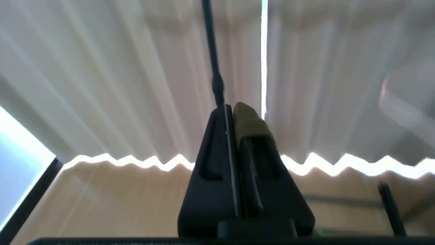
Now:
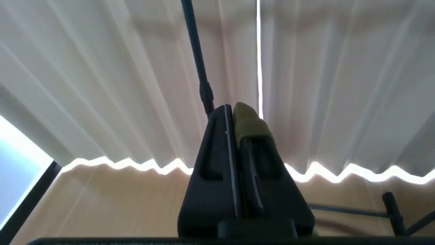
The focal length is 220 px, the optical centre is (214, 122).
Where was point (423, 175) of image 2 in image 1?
[414, 165]
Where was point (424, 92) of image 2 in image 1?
[416, 86]
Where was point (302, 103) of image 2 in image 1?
[302, 97]
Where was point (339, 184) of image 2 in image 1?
[337, 176]
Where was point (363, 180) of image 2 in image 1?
[360, 173]
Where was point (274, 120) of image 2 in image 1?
[276, 116]
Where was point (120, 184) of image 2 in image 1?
[123, 181]
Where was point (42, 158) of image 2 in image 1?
[44, 154]
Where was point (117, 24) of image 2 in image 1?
[127, 21]
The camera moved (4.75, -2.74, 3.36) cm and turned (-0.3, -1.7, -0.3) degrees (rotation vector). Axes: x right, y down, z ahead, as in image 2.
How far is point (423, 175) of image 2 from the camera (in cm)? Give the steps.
Same point in image 1: (414, 165)
Lens distortion: small
With the camera's turn undone = (414, 165) rotated by (0.3, 1.7, 0.3) degrees = (426, 166)
Disparity in y = 166 - 175 = -9 px, too small to triangulate
Estimated depth ~ 102.6 cm
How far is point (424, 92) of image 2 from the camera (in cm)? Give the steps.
Same point in image 1: (416, 86)
Lens distortion: small
With the camera's turn undone = (416, 86) rotated by (0.3, 1.7, 0.3) degrees = (429, 85)
Disparity in y = 85 - 92 = -7 px, too small to triangulate
Estimated depth ~ 71.7 cm
